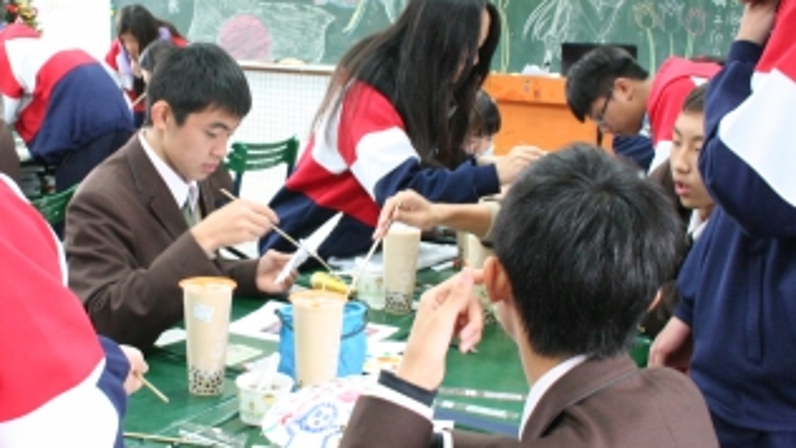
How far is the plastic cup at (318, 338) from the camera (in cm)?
165.7
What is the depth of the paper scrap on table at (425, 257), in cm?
274.4
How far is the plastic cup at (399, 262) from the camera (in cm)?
222.1
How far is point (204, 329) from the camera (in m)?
1.664
